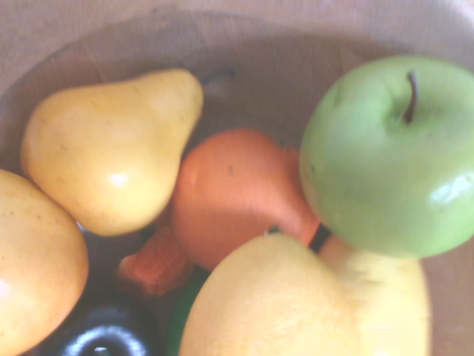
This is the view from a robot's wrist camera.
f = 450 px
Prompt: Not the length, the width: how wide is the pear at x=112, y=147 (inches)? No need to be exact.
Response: around 3 inches

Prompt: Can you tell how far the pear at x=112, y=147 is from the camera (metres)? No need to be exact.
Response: around 0.19 metres

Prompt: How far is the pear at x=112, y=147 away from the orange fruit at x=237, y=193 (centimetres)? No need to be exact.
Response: around 6 centimetres

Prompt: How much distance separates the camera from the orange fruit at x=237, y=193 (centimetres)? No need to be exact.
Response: around 20 centimetres

